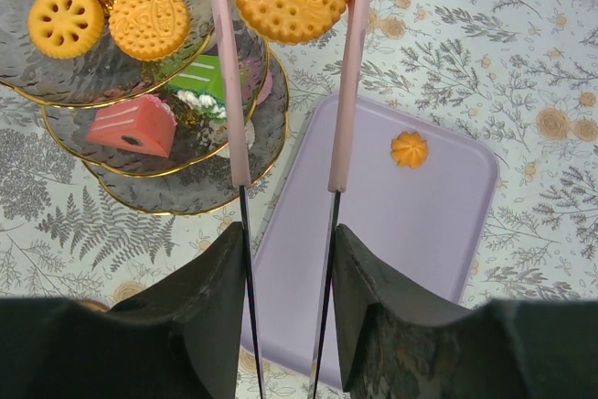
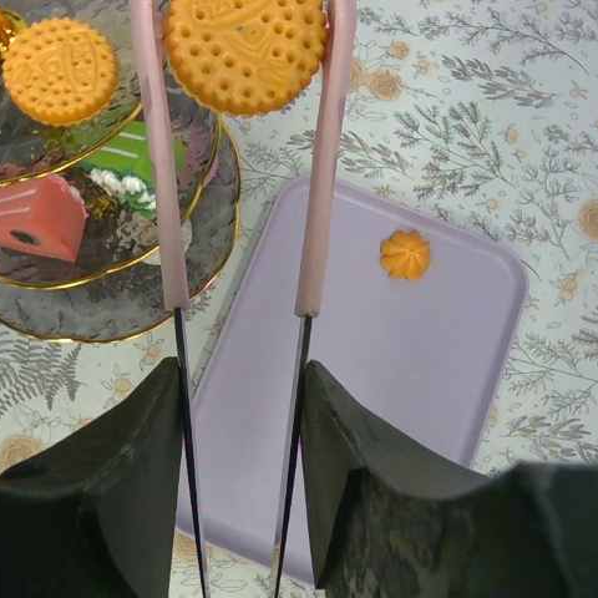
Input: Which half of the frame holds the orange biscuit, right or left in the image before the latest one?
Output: left
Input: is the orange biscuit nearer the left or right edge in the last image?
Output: left
